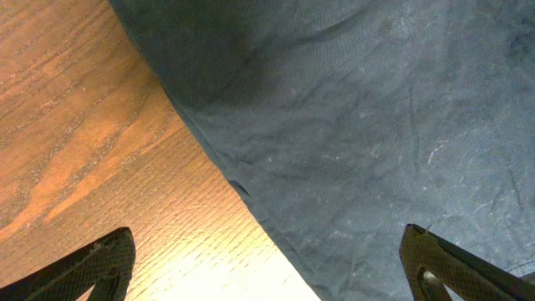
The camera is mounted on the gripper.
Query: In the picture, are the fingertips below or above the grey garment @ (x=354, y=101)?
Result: below
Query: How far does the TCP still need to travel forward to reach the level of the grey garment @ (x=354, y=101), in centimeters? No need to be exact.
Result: approx. 13 centimeters
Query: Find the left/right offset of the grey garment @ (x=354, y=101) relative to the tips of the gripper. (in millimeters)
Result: right by 68 millimeters
